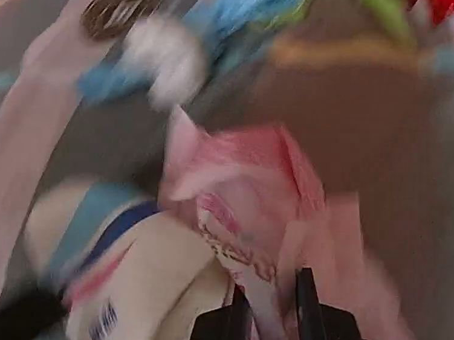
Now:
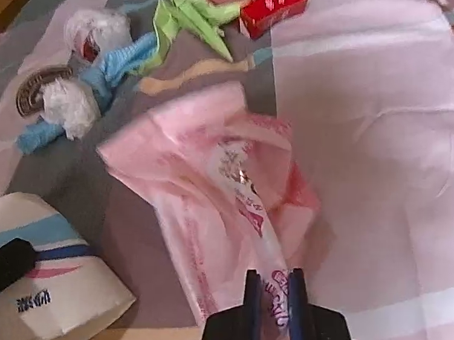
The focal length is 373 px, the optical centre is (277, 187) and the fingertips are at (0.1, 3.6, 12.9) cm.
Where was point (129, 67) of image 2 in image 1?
[254, 16]
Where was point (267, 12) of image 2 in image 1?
out of view
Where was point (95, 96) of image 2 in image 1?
[202, 51]
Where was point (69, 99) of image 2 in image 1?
[168, 55]
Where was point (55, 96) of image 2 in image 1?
[147, 45]
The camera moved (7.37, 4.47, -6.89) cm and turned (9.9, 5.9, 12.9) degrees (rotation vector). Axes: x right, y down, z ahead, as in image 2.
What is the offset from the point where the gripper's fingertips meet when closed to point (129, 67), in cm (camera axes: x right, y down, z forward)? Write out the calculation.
Match in image 1: (254, 16)
Lens distortion: too large to triangulate
Depth ≈ 29.9 cm
Right of the camera ≈ -13.1 cm
Down from the camera ≈ -10.6 cm
Offset = (right, down, depth) − fingertips = (-13.1, -10.6, 29.9) − (0.1, 3.6, 12.9) = (-13.2, -14.2, 17.0) cm
Is that point where the fingertips would close? no
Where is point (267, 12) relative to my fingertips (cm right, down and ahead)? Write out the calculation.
Match in image 1: out of view, so can't triangulate
Depth ≈ 27.5 cm
Right of the camera ≈ -0.8 cm
Down from the camera ≈ -14.0 cm
Offset = (right, down, depth) − fingertips = (-0.8, -14.0, 27.5) − (0.1, 3.6, 12.9) = (-0.9, -17.6, 14.6) cm
Is that point where the fingertips would close? no
